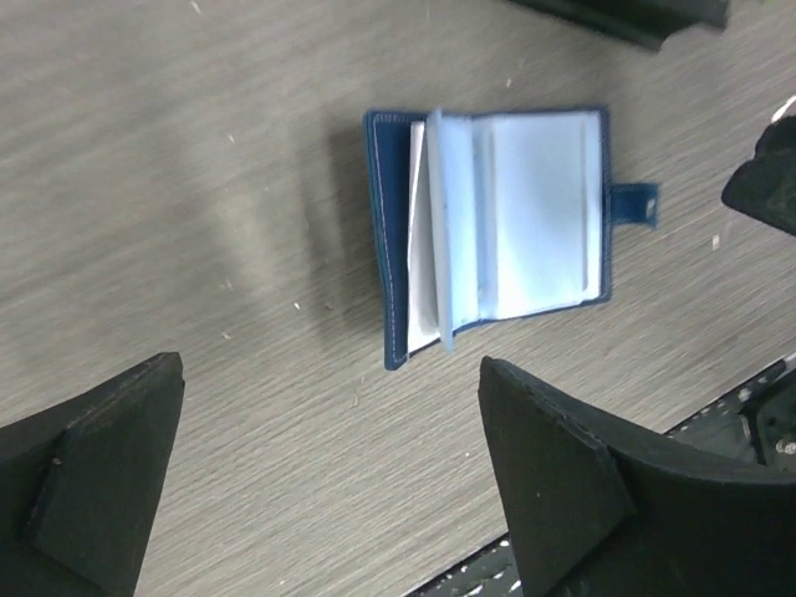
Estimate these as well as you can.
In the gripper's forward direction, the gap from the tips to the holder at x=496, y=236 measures 11 centimetres.
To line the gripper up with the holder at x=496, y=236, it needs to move 8 centimetres to the right.
